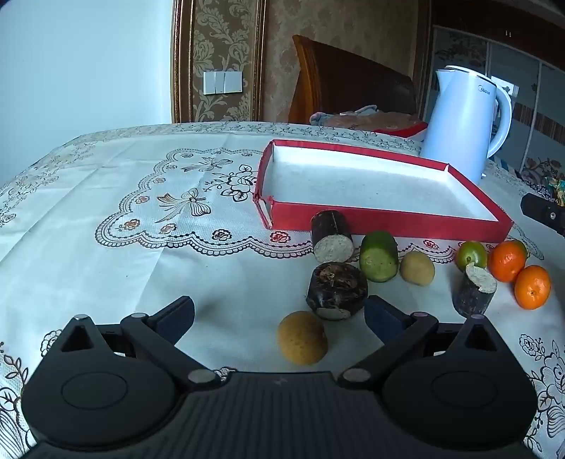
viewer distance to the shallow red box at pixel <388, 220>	23.2 cm.
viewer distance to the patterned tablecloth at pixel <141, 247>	20.9 cm.
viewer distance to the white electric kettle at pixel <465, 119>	37.1 cm.
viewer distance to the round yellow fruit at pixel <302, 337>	13.0 cm.
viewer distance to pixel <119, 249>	20.3 cm.
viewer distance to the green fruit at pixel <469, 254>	19.9 cm.
